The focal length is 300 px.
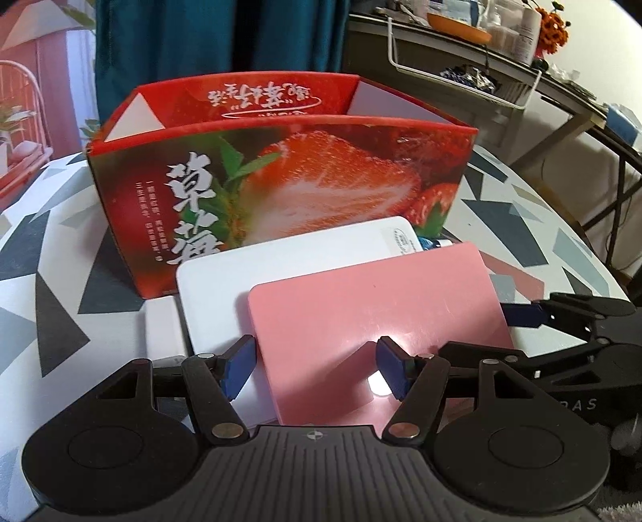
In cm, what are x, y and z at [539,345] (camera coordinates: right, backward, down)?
(21.4, -22.3, 7.0)

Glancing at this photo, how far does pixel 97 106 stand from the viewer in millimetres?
360

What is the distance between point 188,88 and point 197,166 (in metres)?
0.217

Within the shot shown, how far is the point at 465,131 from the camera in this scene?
0.716 ft

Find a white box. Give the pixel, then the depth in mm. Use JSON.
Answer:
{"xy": [257, 273], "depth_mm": 175}

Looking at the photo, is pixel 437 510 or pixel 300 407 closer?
pixel 437 510

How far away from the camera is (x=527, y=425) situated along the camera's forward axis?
0.168 ft

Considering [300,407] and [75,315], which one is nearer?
[300,407]

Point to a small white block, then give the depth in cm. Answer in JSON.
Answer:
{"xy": [165, 329], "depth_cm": 15.5}

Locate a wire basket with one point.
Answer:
[462, 76]

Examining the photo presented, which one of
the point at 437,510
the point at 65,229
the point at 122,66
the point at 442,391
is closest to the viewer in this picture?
the point at 437,510

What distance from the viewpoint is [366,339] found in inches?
6.10

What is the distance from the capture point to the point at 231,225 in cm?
19.4

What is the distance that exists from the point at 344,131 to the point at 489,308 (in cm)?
16.0

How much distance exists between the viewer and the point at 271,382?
0.140m

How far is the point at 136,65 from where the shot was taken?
1.103ft

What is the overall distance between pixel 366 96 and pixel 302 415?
14.82 inches

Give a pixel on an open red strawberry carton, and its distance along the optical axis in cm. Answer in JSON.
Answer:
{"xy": [281, 177], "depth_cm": 18.5}

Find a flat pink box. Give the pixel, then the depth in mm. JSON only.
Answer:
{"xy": [373, 317], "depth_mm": 161}

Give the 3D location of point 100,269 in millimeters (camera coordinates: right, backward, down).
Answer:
(-193, -219, -2)

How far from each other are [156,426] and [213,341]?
99mm

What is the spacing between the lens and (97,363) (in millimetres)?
161
